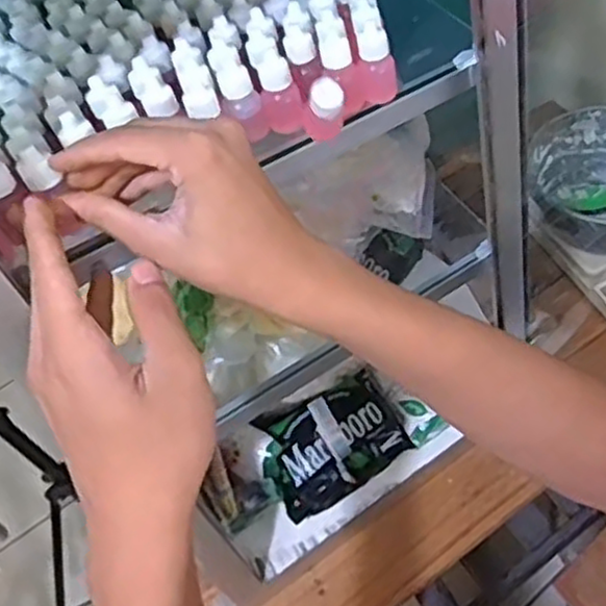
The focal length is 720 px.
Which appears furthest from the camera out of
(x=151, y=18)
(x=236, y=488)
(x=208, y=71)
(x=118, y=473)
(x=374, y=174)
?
(x=236, y=488)

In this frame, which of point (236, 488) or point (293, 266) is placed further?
point (236, 488)

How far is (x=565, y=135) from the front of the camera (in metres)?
0.869

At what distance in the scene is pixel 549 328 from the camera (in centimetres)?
79.2

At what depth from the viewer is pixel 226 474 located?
0.730 meters

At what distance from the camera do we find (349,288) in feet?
1.314

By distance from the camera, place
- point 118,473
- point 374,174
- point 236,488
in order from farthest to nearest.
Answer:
point 236,488
point 374,174
point 118,473

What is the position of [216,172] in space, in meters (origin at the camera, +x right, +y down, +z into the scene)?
(-0.042, -0.067, 0.369)

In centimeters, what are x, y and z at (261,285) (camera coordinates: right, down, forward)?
(-1.9, -1.1, 39.1)

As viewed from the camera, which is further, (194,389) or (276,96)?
(276,96)

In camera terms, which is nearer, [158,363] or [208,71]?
[158,363]

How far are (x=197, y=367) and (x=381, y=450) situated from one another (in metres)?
0.415

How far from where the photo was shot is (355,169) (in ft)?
2.099

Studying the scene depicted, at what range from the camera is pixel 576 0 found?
875 mm

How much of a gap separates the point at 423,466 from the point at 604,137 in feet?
1.536

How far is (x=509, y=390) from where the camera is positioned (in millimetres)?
413

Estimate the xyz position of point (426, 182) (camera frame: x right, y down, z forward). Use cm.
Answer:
(11.5, -11.2, 65.6)

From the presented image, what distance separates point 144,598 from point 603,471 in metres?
0.244

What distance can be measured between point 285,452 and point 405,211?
0.835ft

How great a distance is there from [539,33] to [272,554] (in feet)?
2.489

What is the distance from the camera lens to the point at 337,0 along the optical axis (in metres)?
0.456

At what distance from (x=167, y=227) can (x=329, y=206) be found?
273mm

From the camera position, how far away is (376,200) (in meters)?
0.647
